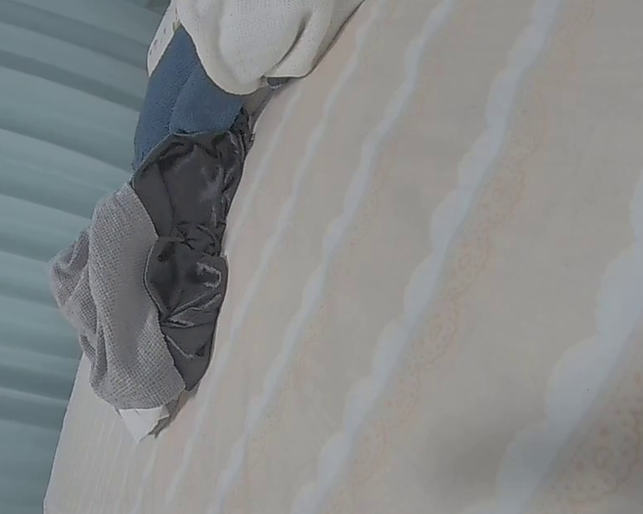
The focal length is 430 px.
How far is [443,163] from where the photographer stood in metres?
0.194

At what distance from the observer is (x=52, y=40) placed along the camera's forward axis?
1.233 meters

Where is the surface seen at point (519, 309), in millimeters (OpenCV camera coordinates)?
(66, 14, 137)

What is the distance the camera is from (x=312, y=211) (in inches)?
10.86

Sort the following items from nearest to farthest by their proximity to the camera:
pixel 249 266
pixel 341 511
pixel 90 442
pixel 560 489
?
pixel 560 489, pixel 341 511, pixel 249 266, pixel 90 442

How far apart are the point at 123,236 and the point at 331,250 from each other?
0.200 meters

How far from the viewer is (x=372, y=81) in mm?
274

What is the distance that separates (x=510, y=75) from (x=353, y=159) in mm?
102

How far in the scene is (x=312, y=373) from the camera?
213mm

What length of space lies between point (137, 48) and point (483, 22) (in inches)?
58.00

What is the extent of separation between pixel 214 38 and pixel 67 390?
5.510 ft

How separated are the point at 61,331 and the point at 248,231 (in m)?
1.475

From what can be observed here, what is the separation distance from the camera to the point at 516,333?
13.4 centimetres

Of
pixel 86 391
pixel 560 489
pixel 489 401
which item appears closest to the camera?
pixel 560 489

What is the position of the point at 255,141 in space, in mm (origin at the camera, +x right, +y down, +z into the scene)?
(-61, -112, 420)

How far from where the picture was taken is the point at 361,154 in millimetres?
253

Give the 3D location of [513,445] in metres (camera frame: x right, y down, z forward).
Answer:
(0.061, 0.054, 0.118)

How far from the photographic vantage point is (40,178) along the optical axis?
131.4 centimetres

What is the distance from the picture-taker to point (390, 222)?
0.209 metres

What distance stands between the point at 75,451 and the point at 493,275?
1075mm

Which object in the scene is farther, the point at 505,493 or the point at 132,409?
the point at 132,409

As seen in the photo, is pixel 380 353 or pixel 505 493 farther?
pixel 380 353

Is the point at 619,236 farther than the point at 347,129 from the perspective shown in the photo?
No
